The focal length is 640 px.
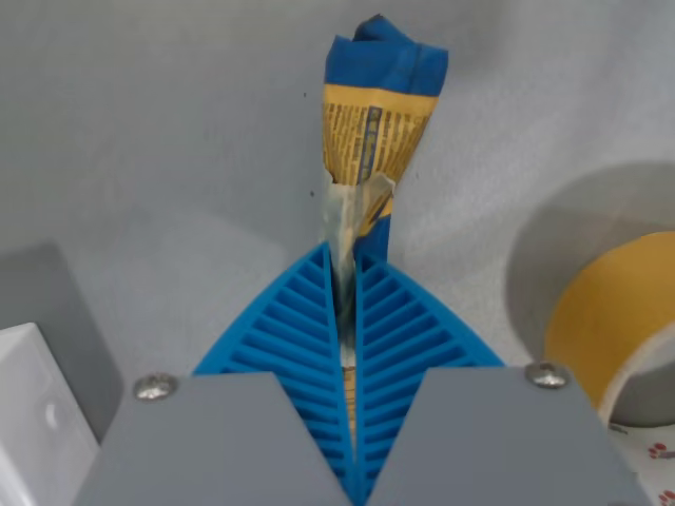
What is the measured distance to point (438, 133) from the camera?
207 millimetres

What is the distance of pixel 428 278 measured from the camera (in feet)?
0.744

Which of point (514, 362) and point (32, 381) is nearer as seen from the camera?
point (32, 381)

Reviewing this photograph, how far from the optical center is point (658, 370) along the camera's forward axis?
0.787 feet

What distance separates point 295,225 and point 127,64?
7.3 cm

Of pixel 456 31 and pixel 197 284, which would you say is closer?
pixel 456 31

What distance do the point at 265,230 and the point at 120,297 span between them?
0.059m

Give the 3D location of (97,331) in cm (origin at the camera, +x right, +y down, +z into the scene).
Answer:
(-8.9, 2.6, 23.5)

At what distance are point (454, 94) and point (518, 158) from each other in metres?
0.031

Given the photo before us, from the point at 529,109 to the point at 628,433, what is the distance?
12.9 cm

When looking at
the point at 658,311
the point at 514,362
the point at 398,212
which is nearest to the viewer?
the point at 658,311

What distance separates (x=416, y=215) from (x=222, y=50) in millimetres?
82

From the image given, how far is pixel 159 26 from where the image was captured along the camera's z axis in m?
0.194

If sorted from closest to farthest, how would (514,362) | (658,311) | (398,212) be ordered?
1. (658,311)
2. (398,212)
3. (514,362)

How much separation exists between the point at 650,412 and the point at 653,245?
72 millimetres

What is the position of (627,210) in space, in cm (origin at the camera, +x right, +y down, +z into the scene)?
(9.7, -1.7, 21.7)

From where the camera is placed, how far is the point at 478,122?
8.08 inches

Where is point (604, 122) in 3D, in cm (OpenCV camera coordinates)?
(8.4, -4.4, 20.6)

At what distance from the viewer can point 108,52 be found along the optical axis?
197 mm

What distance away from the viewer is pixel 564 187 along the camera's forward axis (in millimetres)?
214

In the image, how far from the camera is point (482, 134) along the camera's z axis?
20.7cm

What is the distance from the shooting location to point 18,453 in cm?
20.3

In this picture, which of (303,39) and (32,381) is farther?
(32,381)
